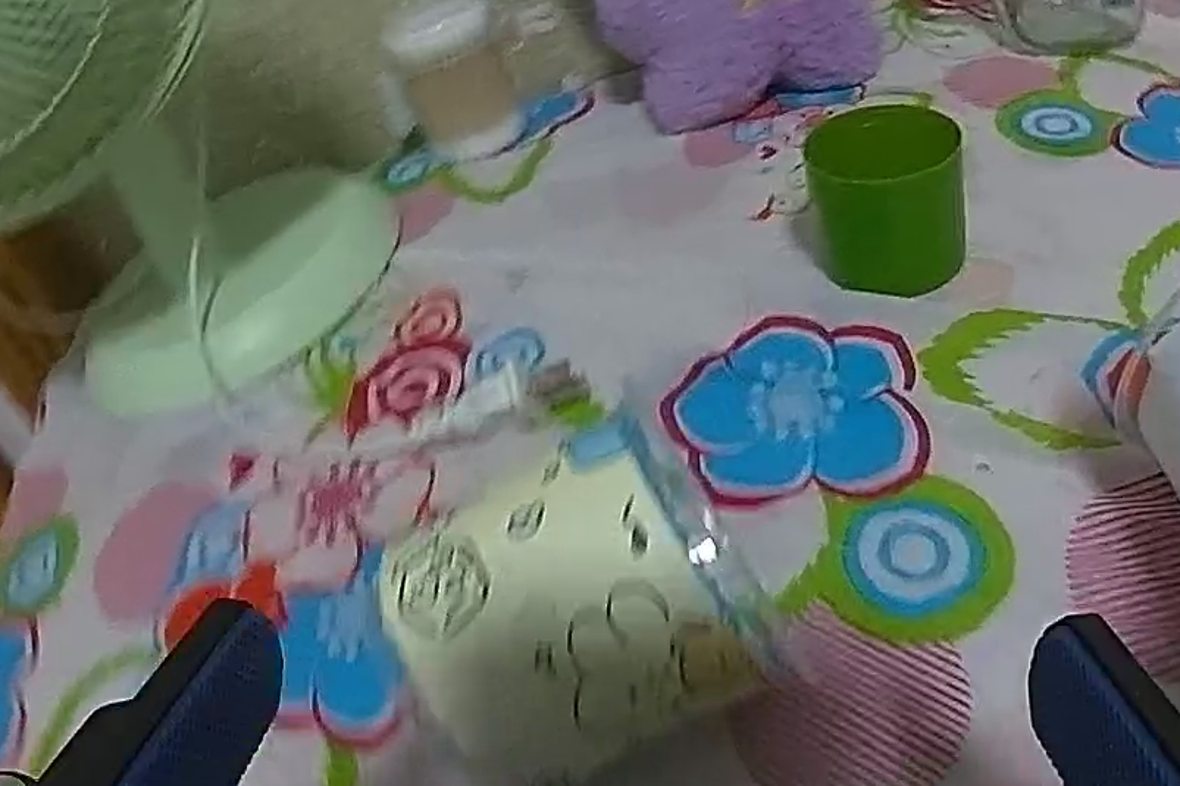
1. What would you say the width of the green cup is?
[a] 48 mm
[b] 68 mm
a
